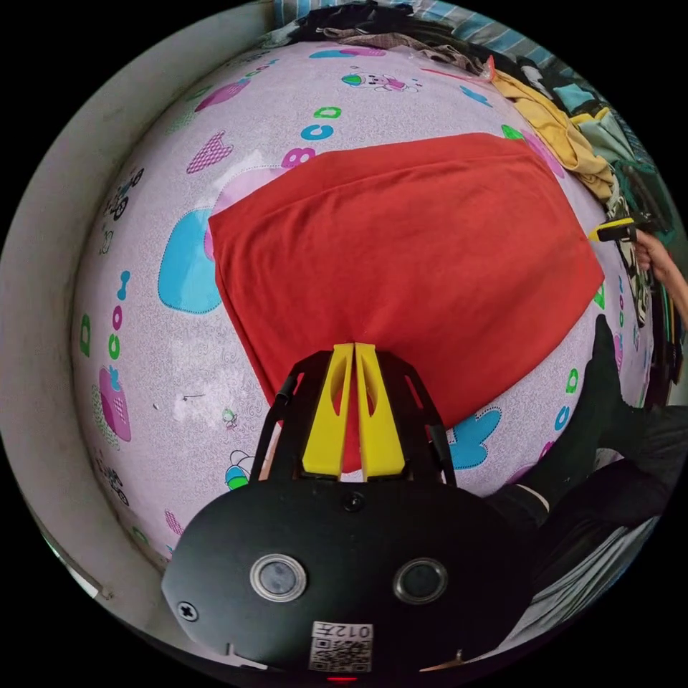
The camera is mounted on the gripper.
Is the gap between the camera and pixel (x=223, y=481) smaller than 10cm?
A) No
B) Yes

A)

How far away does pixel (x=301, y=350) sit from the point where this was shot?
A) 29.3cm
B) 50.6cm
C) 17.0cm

C)

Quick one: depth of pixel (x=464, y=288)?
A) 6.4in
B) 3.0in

A)

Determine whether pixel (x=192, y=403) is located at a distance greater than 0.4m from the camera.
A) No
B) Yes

A)

